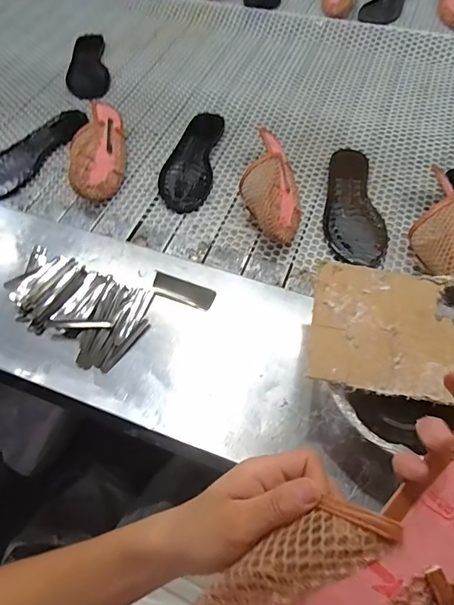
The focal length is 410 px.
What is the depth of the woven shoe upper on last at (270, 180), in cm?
68.3
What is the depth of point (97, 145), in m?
0.716
